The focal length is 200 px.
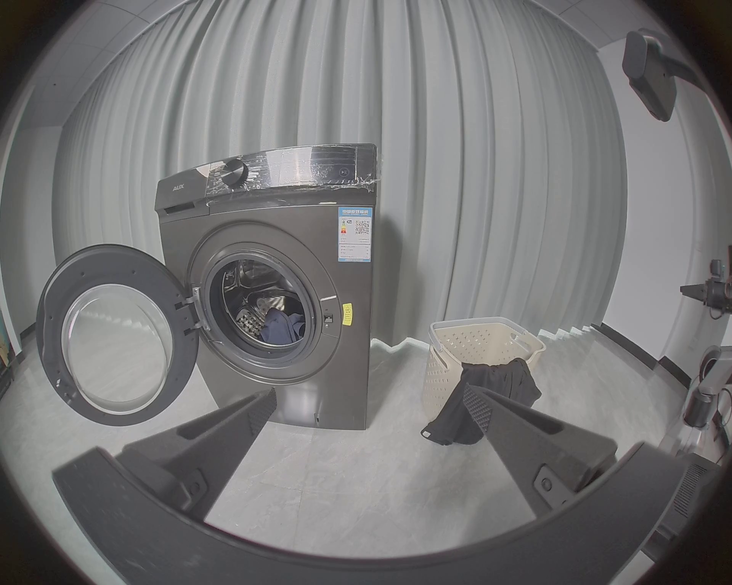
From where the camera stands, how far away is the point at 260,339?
600mm

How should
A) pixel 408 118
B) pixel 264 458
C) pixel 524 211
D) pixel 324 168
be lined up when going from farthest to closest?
pixel 524 211 > pixel 408 118 > pixel 264 458 > pixel 324 168

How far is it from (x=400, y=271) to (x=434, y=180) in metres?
0.484

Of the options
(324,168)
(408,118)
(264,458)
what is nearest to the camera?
(324,168)

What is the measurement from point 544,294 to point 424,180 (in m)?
1.083

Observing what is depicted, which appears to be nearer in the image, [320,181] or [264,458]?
[320,181]

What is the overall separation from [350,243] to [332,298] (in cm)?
13.0

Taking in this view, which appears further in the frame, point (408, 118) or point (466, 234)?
point (466, 234)

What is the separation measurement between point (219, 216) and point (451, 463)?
0.956 meters

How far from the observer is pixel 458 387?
0.469 meters

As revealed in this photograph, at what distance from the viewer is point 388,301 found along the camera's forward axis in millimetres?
1028

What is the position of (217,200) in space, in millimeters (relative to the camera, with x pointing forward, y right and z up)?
(351, -330, 203)

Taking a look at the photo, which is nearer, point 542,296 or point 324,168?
point 324,168

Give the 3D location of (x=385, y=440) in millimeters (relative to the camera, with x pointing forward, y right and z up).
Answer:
(585, 68, -519)

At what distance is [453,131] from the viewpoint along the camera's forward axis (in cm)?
72.2

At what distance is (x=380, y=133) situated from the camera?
0.784 metres

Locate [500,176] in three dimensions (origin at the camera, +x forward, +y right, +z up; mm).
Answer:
(832, 717, 618)

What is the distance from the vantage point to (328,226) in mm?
379

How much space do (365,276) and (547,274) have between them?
4.317 ft

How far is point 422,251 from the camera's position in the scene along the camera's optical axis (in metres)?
1.002

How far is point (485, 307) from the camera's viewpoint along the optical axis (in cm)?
106.7

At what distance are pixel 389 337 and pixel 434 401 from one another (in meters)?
0.505

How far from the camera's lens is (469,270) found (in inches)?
38.40
